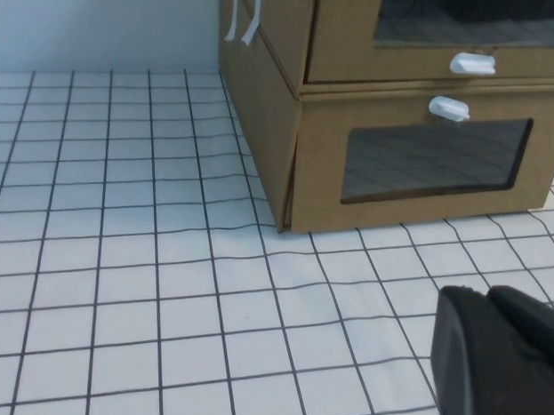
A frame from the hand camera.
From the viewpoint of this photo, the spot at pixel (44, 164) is 557 millimetres away.
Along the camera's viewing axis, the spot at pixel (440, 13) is 401 millimetres out.
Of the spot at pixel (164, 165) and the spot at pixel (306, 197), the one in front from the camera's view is the spot at pixel (306, 197).
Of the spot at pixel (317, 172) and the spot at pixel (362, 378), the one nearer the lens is the spot at pixel (362, 378).
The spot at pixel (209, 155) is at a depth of 593 millimetres.
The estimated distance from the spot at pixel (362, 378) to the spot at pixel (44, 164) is 380 millimetres.
